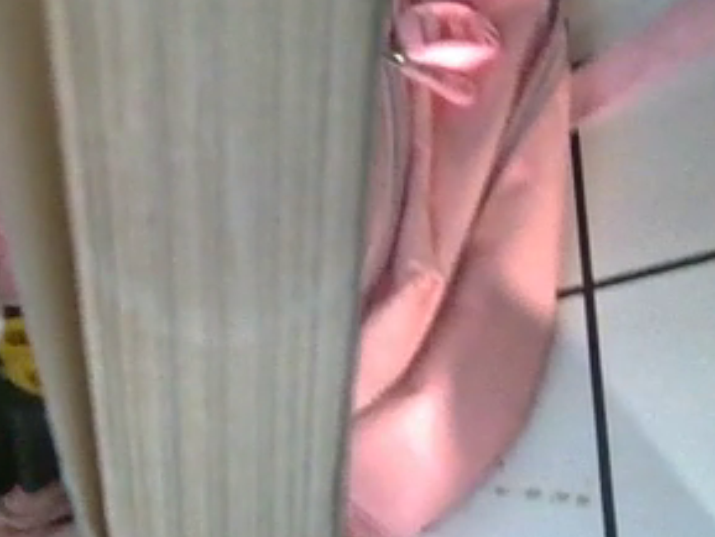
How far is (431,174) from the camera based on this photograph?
0.368 meters

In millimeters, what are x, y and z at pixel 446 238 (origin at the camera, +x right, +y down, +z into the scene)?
(30, -11, 356)

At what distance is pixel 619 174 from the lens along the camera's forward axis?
0.374 m

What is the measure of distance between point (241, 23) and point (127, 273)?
0.039 ft

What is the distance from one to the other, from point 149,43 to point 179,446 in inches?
0.75

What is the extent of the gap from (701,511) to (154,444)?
290 mm

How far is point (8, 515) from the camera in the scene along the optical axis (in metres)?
0.386

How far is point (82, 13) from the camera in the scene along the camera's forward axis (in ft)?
0.121

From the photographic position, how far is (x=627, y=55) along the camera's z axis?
39.5 cm

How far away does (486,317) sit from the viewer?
0.356m

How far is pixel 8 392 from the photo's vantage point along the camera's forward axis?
13.41 inches

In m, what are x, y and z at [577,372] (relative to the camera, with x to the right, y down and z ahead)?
(0.073, 0.035, 0.350)

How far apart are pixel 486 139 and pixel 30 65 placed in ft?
1.097

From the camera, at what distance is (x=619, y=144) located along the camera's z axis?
0.380 meters

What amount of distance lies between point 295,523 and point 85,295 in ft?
0.051

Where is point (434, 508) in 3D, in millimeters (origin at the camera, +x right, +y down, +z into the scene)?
(24, 79, 334)

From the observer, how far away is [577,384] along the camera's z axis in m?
0.348
